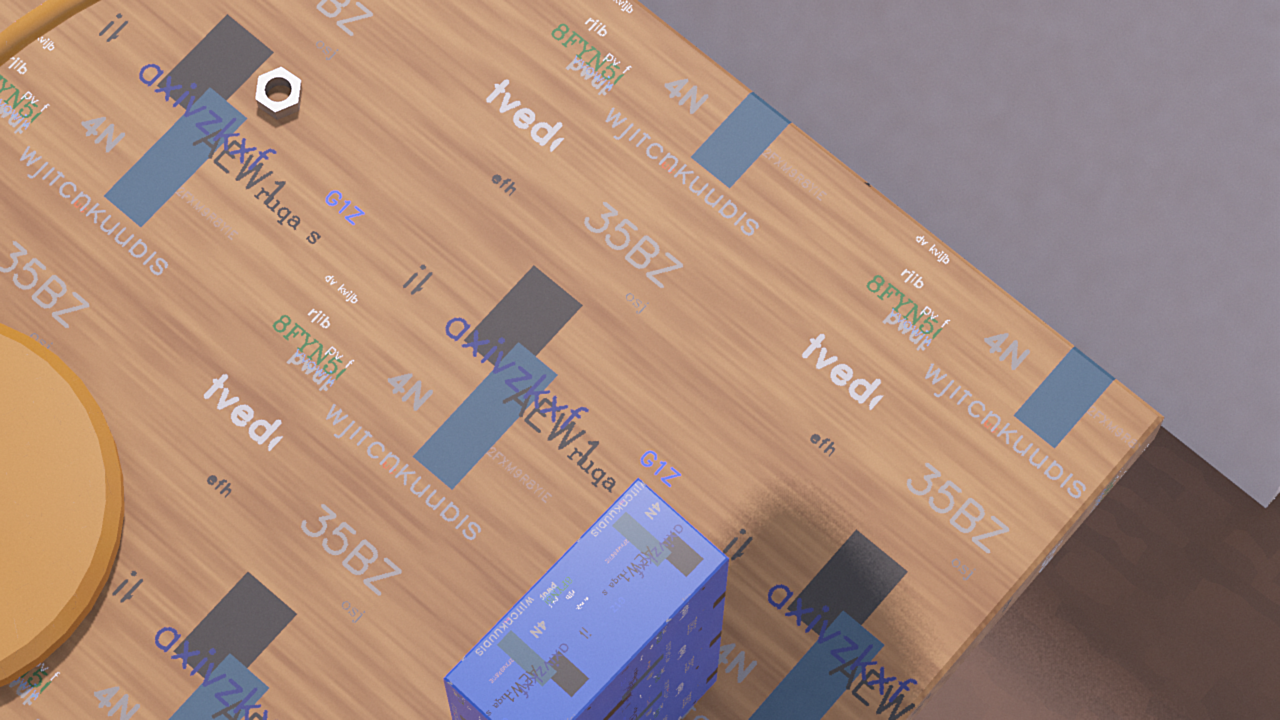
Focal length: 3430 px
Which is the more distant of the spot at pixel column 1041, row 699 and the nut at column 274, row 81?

The spot at pixel column 1041, row 699.

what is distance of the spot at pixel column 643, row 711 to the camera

1.2 m.

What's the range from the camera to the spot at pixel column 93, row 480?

1.3 m.

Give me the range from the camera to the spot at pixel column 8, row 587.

1.2 m.

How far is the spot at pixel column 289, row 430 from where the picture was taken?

1.3 m.

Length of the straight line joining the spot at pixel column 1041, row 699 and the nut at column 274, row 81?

1.0 m.

